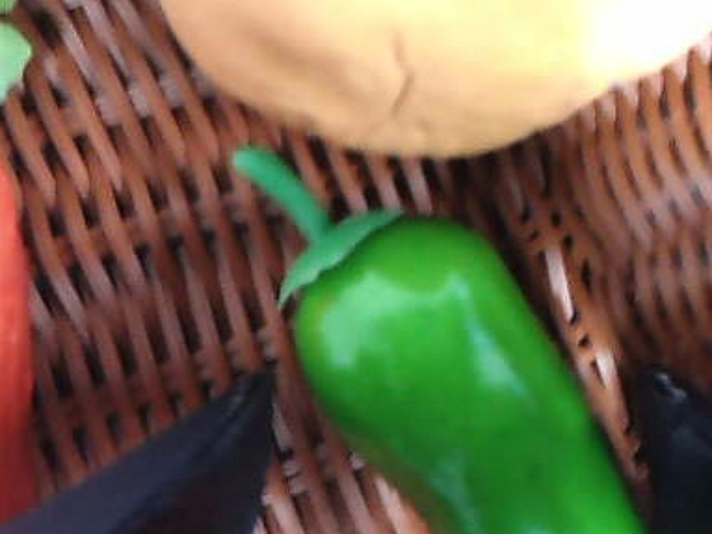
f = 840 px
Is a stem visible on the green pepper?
Yes, a stem is visible on the green pepper.
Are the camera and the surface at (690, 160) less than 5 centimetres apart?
Nope
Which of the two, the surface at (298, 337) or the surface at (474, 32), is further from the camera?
The surface at (298, 337)
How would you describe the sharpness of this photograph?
Soft and somewhat blurry
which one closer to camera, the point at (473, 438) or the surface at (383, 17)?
The surface at (383, 17)
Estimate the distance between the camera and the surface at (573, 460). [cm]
Roughly 11.6 centimetres
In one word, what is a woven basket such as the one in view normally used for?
Storage
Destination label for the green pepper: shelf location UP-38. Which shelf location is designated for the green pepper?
Shelf location UP-38
